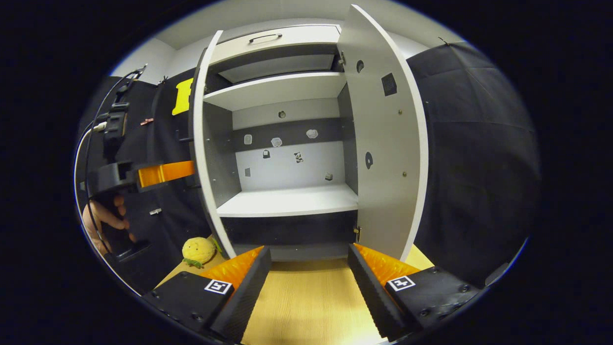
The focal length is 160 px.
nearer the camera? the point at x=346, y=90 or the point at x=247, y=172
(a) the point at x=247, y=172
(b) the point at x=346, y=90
b
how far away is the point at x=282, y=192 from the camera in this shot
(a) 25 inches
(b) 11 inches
a
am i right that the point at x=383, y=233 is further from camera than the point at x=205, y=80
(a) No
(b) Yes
a
